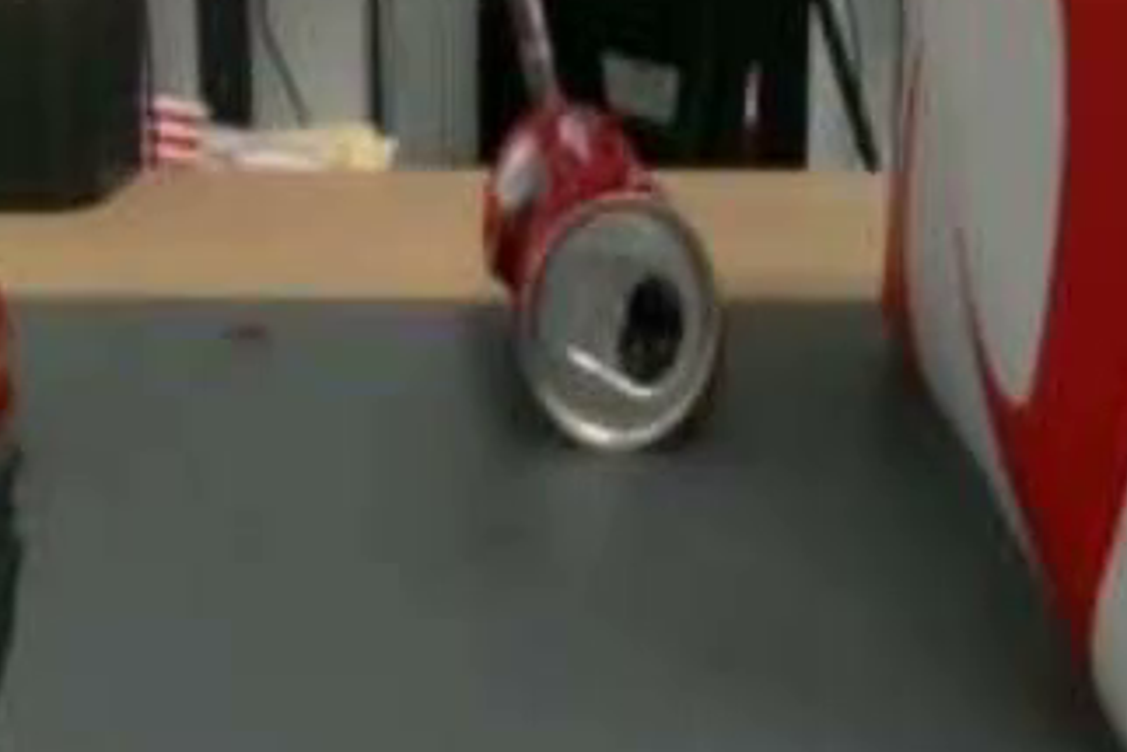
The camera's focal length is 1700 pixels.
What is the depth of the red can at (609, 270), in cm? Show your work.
Physical span ≈ 5.1 cm
Edge pixels: (515, 300), (702, 241)
Span in the image = √((702 − 515)² + (300 − 241)²) = 196 px
Depth = focal length × physical span / span in the image = 1700 × 5.1 / 196 = 44.2 cm
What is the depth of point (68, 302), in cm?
61.1
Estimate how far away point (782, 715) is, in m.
0.322
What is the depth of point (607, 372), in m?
0.461
